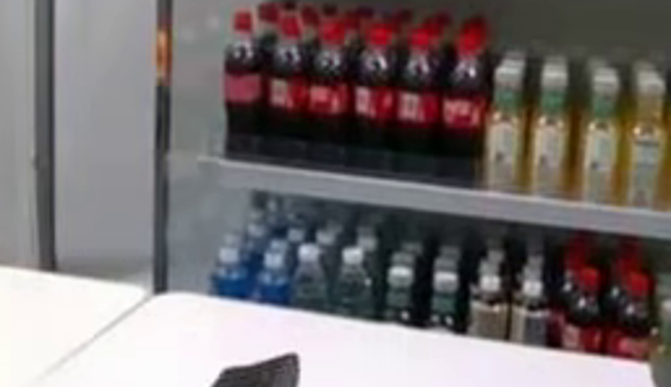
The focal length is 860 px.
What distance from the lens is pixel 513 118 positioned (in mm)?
1300

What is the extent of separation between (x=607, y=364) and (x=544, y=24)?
1.063 meters

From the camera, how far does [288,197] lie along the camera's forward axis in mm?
1702

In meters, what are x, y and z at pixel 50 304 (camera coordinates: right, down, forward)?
(-0.202, 0.079, 0.649)

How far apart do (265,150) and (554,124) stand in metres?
0.466

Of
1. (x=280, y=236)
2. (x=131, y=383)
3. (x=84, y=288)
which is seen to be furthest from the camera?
(x=280, y=236)

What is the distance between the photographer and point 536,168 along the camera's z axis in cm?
130.4

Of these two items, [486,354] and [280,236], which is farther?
[280,236]

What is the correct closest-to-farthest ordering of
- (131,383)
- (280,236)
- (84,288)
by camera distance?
(131,383) → (84,288) → (280,236)

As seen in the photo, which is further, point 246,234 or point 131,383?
point 246,234

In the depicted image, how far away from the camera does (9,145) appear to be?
2259mm

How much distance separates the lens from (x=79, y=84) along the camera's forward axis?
2171 mm

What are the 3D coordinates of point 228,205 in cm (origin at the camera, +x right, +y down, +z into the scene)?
(-20.1, 2.1, 170.1)

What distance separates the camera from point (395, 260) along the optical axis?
145.3 cm

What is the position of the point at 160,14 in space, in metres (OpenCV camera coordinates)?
(-0.257, -0.267, 1.312)

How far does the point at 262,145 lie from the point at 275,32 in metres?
0.183

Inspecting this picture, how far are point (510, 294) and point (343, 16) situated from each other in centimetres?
55.5

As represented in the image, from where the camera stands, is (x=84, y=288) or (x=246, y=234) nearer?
(x=84, y=288)

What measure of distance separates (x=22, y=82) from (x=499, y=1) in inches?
49.47

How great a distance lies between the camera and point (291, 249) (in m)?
1.463

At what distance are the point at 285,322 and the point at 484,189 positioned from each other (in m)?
0.742

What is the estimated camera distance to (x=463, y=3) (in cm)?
157.2

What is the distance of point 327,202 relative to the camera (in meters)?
1.647
